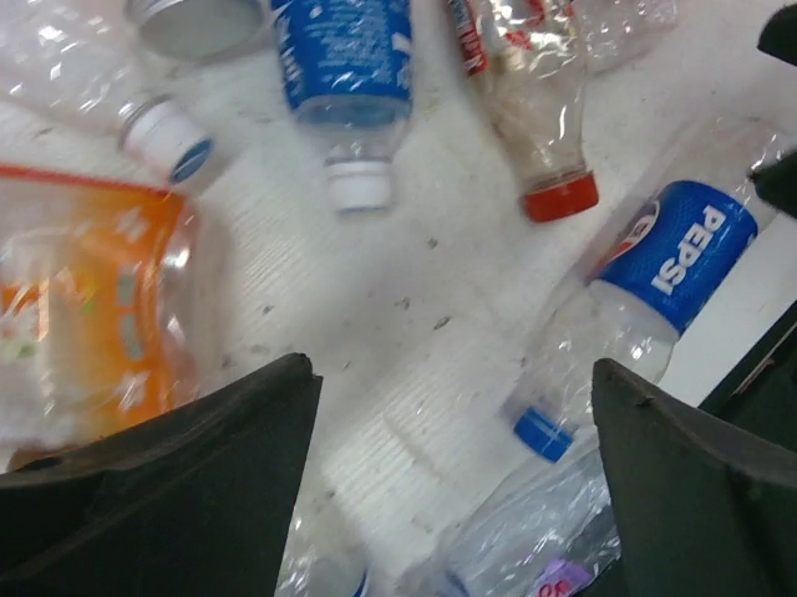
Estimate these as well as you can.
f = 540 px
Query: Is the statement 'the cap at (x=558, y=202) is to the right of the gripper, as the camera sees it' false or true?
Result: true
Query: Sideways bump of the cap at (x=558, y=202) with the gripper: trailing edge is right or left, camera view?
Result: left
